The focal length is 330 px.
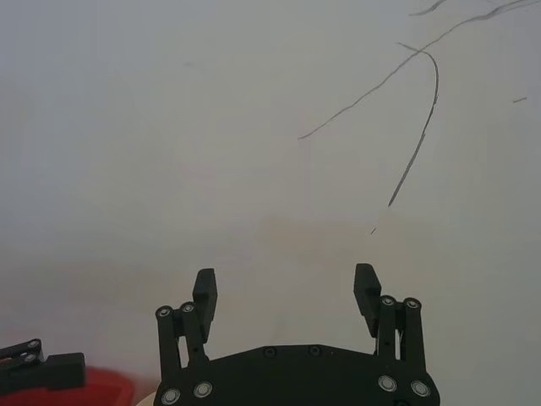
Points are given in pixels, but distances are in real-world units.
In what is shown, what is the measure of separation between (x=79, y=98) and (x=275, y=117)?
14.9 cm

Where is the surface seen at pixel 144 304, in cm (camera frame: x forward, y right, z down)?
(32.4, -12.5, 10.0)

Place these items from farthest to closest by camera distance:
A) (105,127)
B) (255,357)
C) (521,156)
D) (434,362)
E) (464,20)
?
1. (434,362)
2. (105,127)
3. (521,156)
4. (464,20)
5. (255,357)

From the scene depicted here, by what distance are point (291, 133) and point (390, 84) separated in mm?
75

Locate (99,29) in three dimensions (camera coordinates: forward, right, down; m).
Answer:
(0.229, -0.120, -0.121)

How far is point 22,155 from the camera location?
27.0 centimetres

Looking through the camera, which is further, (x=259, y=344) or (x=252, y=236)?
(x=259, y=344)

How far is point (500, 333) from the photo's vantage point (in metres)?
0.29

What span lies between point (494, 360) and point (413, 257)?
0.13 metres

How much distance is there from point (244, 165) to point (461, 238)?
0.580ft

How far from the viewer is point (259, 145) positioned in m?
0.25

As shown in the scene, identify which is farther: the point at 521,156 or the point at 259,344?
the point at 259,344

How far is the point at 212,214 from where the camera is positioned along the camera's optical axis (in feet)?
0.90

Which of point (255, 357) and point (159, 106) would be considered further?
point (159, 106)

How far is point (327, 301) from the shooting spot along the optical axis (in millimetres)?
300

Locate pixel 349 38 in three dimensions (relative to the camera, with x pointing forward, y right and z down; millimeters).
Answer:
(218, 51, -109)

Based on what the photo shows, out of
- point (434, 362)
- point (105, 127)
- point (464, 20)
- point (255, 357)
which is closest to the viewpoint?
point (255, 357)

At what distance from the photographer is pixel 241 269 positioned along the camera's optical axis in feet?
0.97

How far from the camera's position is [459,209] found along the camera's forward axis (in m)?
0.25

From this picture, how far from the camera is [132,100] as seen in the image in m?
0.25

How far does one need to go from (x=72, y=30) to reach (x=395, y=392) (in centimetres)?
28.3

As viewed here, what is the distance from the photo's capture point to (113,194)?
277 mm

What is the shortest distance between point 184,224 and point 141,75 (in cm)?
12.0
